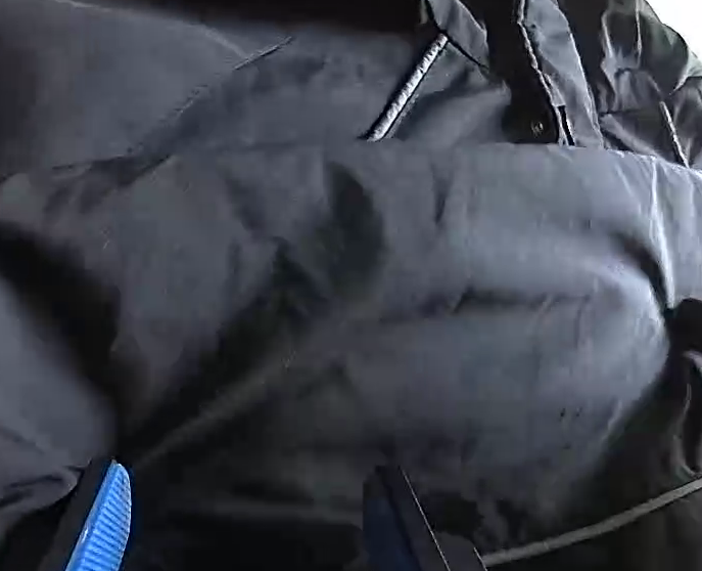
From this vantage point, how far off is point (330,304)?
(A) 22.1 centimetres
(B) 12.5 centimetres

(B) 12.5 centimetres

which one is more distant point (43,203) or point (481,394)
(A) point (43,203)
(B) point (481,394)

(B) point (481,394)

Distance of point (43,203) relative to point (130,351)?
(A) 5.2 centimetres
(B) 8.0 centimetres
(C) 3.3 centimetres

(C) 3.3 centimetres

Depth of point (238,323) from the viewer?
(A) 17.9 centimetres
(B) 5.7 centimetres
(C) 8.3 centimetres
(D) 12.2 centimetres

(D) 12.2 centimetres

